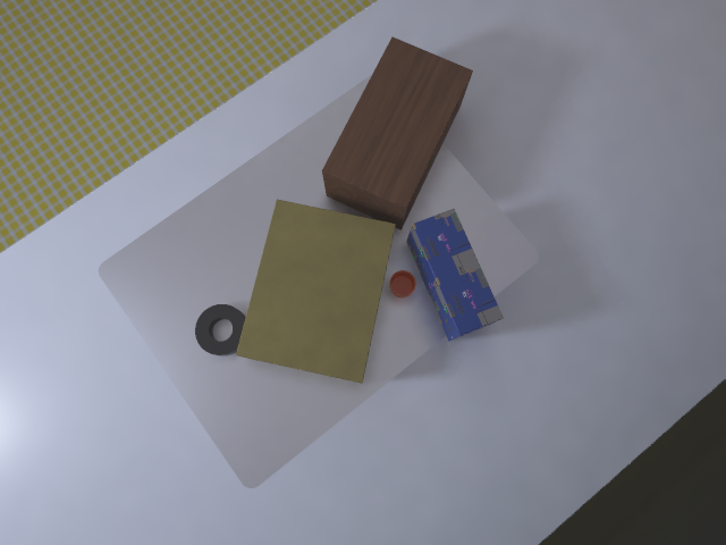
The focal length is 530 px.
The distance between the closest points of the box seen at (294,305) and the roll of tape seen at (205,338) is 0.2 inches.
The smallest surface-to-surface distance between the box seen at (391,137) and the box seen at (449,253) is 0.7 inches.
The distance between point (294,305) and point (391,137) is 9.9 inches.
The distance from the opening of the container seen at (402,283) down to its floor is 0.8 inches.
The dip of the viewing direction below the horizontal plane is 78°.
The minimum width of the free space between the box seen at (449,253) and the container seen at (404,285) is 0.5 inches.
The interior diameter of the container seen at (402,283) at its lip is 1.3 inches.
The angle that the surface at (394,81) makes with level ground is 0°.
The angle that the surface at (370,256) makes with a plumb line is 90°.
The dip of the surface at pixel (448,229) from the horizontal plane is 0°.
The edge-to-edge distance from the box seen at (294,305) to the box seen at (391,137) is 0.6 inches.
